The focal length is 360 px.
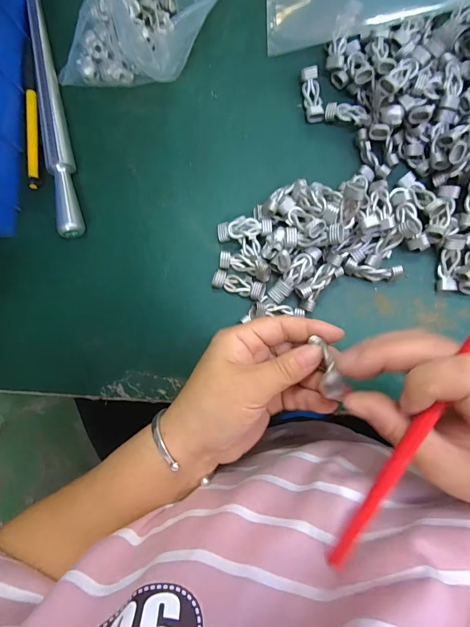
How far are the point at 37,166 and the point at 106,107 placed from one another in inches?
3.28

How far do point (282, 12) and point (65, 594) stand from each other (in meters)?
0.45

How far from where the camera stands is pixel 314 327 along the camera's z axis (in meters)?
0.25

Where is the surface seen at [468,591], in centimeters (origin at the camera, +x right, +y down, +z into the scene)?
(11.7, 13.9, 18.4)

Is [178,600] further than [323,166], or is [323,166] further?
[323,166]

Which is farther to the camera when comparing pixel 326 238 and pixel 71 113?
pixel 71 113

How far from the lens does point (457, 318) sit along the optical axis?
304 millimetres

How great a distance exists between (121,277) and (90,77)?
184mm

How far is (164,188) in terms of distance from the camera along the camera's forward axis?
1.068 ft

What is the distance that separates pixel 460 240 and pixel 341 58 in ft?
0.60

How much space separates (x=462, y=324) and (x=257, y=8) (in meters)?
0.33

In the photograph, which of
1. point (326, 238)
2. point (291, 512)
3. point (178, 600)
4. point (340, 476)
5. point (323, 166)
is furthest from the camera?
point (323, 166)

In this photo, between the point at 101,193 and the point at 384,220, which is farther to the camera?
the point at 101,193

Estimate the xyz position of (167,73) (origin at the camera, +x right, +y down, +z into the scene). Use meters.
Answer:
(-0.057, -0.203, 0.302)

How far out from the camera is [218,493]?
0.23 m

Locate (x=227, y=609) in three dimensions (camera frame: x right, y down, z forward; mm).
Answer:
(-4, 136, 168)

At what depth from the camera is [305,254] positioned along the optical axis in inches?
11.55

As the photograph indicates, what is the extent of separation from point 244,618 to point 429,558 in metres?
0.10

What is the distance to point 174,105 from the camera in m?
0.33

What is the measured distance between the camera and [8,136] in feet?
1.02

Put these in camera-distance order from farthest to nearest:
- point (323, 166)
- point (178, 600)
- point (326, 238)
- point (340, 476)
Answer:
1. point (323, 166)
2. point (326, 238)
3. point (340, 476)
4. point (178, 600)

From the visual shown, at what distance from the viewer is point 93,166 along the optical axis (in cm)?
32.8

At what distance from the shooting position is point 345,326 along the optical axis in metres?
0.31
